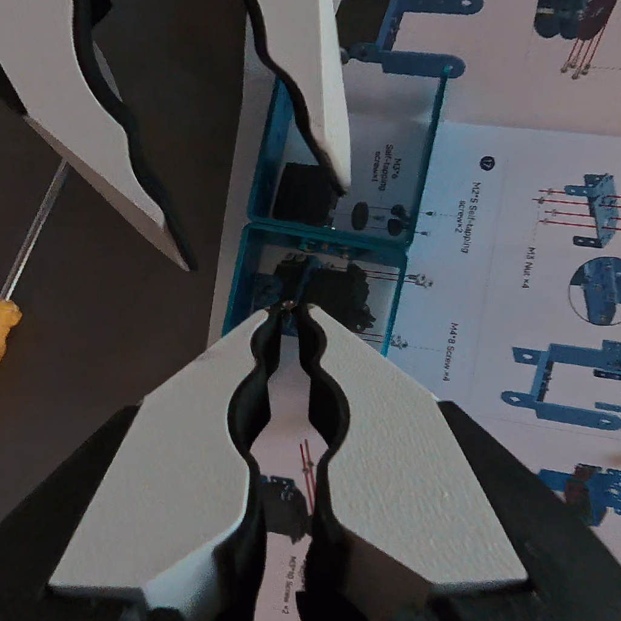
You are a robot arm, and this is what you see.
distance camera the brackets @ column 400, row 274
Roughly 18.0 centimeters.
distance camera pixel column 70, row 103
Roughly 13.4 centimeters.
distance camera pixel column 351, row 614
Roughly 17.3 centimeters.
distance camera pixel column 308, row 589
Roughly 17.7 centimeters.
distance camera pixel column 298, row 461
Roughly 18.3 centimeters.
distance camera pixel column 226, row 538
Roughly 6.7 centimeters.
